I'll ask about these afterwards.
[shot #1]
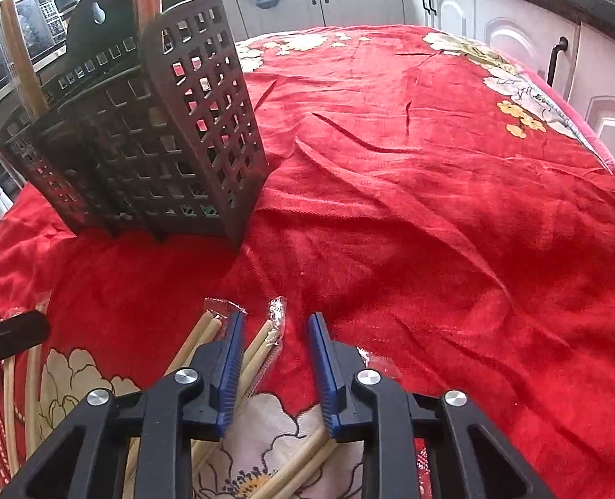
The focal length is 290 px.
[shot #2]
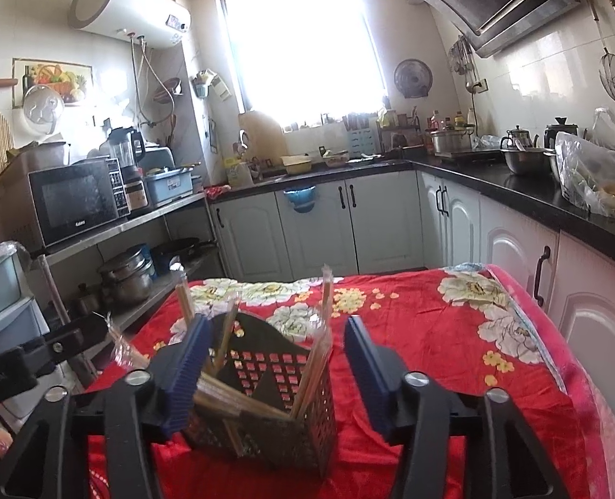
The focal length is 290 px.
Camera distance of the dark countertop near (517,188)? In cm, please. ~51.2 cm
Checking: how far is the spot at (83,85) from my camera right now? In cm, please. ~107.9 cm
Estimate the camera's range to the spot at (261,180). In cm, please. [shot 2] ~203.0 cm
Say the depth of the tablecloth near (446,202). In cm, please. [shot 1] ~13.1 cm
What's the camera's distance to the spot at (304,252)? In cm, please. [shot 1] ~13.6 cm
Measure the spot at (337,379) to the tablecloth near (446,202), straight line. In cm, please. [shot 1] ~9.8 cm
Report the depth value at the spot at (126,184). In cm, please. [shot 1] ~13.3 cm
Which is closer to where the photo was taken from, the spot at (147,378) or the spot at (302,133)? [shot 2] the spot at (147,378)
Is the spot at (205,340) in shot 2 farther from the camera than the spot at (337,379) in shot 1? yep
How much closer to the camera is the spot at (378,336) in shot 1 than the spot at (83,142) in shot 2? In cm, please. 102.1 cm
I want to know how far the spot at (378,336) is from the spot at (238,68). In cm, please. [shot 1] ~14.6 cm
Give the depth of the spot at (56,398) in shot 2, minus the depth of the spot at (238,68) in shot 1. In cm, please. -8.1 cm
